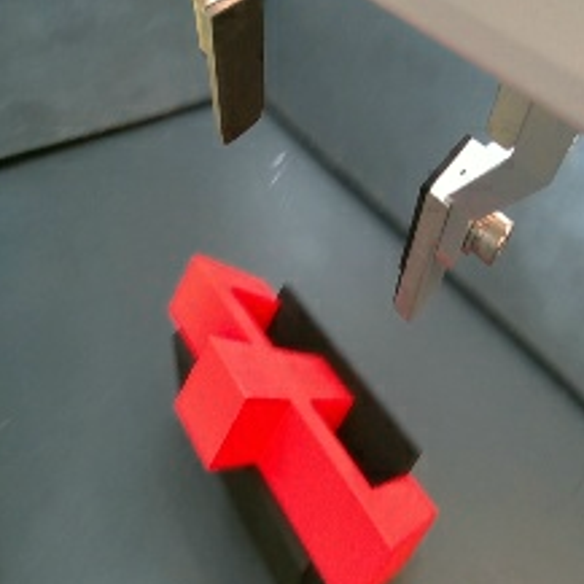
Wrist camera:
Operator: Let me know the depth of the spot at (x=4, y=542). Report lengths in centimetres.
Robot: Close to 21.9 cm.
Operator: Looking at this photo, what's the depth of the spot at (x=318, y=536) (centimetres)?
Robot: Around 18.1 cm.
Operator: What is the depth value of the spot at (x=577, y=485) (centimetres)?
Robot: About 26.8 cm.
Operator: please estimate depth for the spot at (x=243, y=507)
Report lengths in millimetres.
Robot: 225 mm.
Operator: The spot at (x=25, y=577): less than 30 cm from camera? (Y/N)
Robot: Y
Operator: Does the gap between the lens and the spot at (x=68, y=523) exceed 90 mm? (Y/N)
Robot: Y
